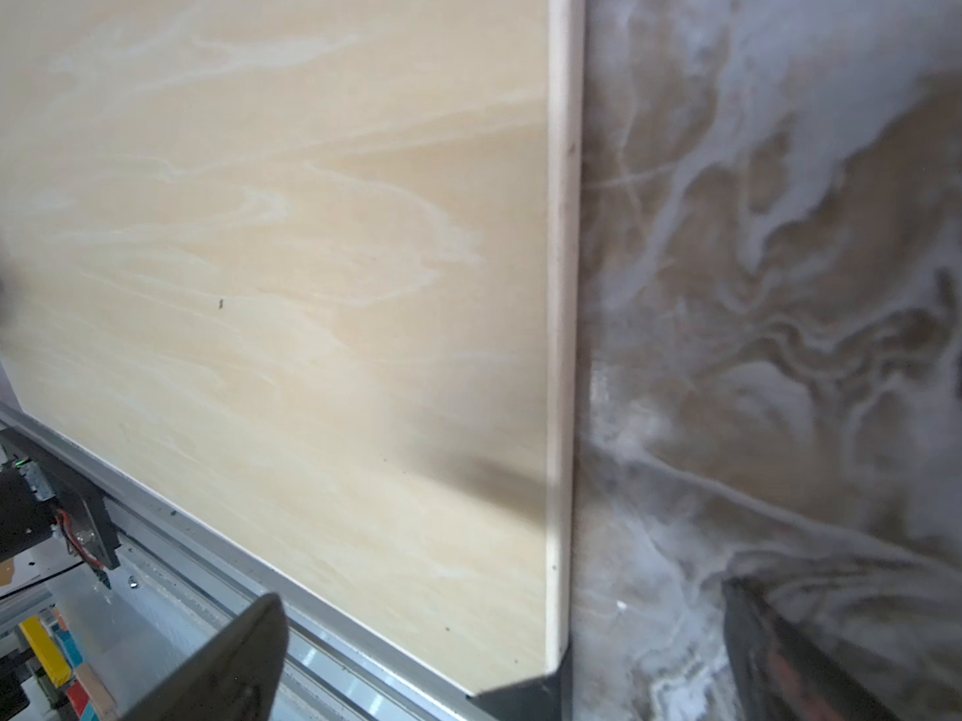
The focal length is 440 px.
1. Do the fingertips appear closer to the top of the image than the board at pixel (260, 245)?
No.
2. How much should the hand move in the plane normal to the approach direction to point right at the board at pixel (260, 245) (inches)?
2.9 inches to the left / 2.3 inches up.
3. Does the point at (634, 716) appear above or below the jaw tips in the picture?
Below.
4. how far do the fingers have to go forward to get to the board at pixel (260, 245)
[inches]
Around 2.6 inches.
